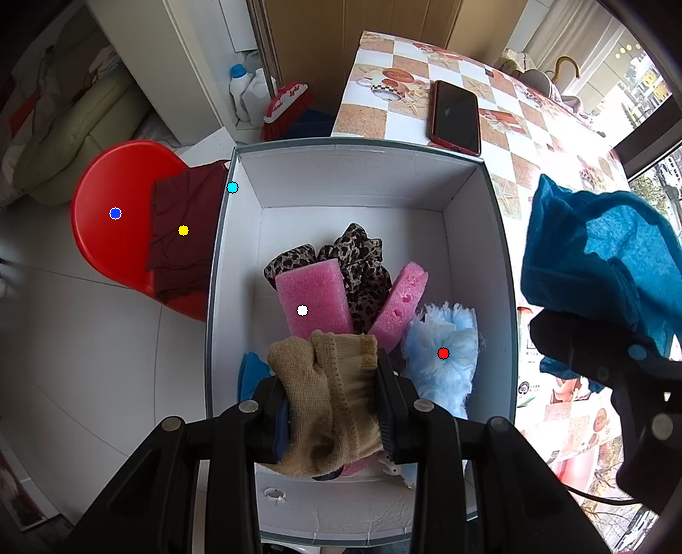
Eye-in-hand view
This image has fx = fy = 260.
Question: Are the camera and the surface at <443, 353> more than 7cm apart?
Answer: yes

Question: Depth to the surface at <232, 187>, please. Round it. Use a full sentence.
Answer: The camera sees the surface at <232, 187> at a depth of 17cm.

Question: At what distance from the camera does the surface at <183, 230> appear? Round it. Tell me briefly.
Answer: The surface at <183, 230> appears at a camera distance of 51cm.

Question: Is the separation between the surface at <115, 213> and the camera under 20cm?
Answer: no

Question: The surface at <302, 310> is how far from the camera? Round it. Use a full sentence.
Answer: The photo places the surface at <302, 310> at a depth of 19cm.

